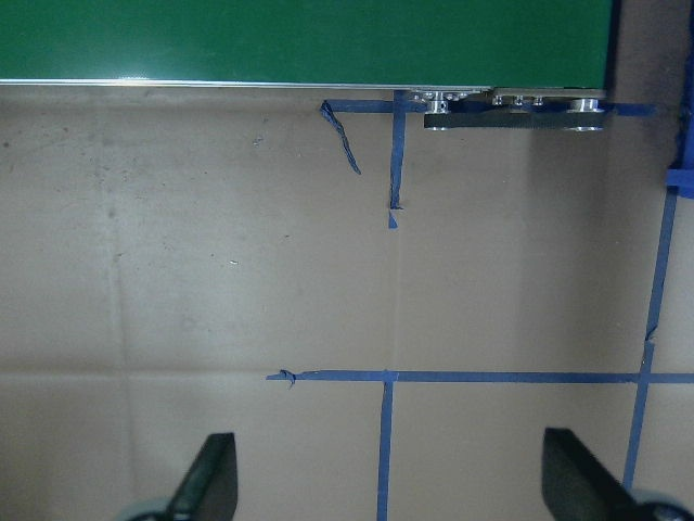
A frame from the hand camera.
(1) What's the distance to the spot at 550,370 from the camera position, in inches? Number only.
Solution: 18.6
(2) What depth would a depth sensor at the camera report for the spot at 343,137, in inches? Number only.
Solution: 16.6
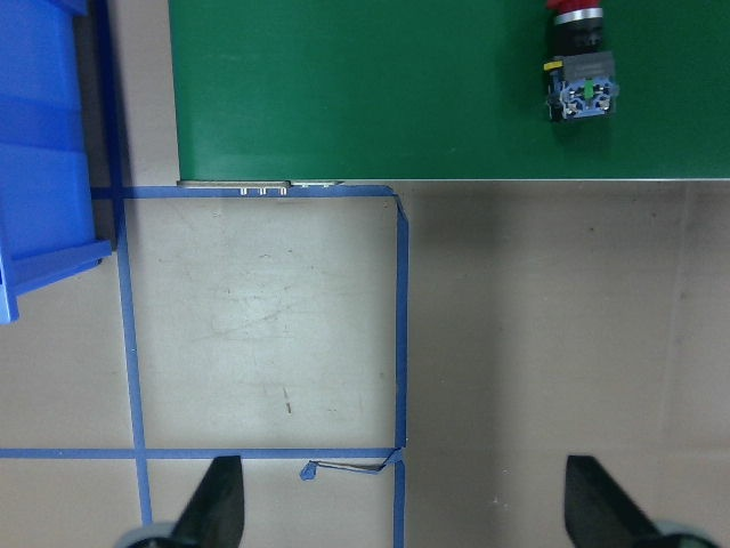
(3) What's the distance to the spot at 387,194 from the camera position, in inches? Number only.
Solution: 17.4
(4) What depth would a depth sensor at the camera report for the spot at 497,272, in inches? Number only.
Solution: 18.0
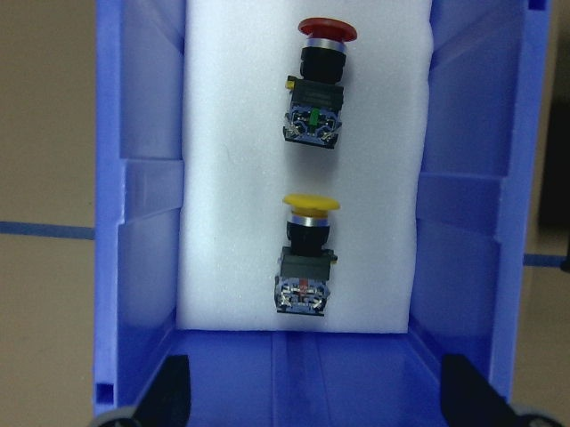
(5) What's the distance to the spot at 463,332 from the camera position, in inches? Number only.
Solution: 8.8
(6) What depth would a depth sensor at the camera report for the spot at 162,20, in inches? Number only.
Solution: 9.4
